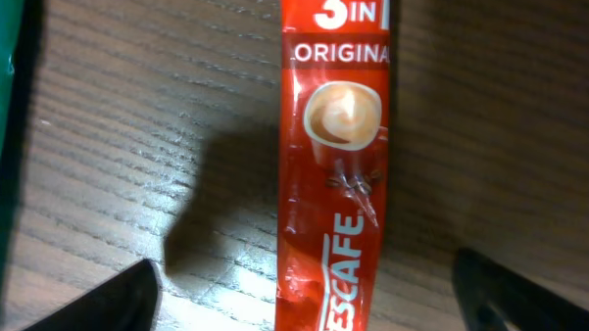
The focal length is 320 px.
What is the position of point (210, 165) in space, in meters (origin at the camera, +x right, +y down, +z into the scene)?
(-0.025, 0.000, 0.093)

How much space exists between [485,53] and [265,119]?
6.1 cm

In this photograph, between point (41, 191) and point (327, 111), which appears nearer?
point (327, 111)

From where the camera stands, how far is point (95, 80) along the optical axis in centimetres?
8.9

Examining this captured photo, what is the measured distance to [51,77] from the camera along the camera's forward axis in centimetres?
9.0

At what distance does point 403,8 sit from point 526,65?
3.6cm

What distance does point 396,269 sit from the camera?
97 millimetres

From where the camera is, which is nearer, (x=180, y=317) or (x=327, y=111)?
(x=327, y=111)

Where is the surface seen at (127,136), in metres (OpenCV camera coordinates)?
(-0.048, -0.008, 0.093)

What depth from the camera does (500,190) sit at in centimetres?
8.9

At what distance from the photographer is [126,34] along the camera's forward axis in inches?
3.38

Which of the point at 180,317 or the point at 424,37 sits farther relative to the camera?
the point at 180,317

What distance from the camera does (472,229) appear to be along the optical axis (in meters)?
0.09

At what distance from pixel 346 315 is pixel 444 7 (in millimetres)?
82

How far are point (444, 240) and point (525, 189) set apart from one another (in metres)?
0.03

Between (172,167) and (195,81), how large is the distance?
26 millimetres

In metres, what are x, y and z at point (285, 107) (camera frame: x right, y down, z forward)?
(-0.002, -0.013, 0.072)

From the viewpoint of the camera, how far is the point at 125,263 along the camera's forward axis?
10.3cm

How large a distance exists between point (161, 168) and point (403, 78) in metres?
0.07

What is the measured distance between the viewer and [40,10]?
0.09 m

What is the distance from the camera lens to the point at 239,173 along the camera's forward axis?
0.09 metres
